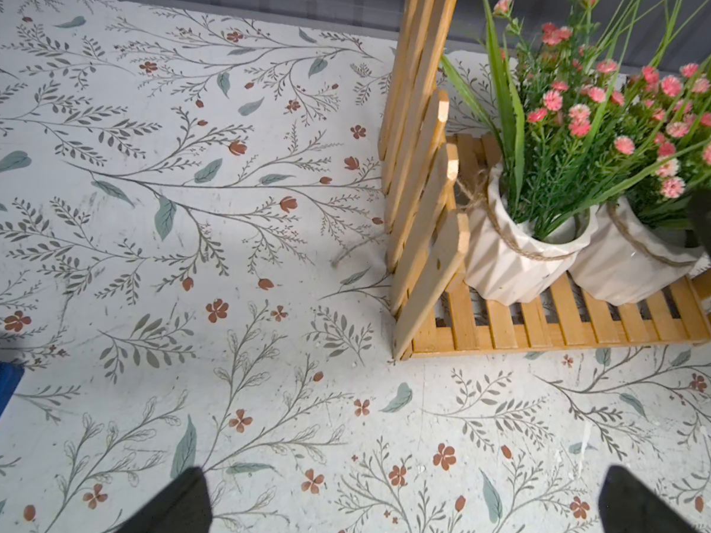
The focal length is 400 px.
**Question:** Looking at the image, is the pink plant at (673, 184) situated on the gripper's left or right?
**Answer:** Looks like right.

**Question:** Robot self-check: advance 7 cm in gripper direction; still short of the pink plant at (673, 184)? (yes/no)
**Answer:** Yes.

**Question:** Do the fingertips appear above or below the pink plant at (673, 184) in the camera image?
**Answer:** The fingertips appear below the pink plant at (673, 184) in the camera image.

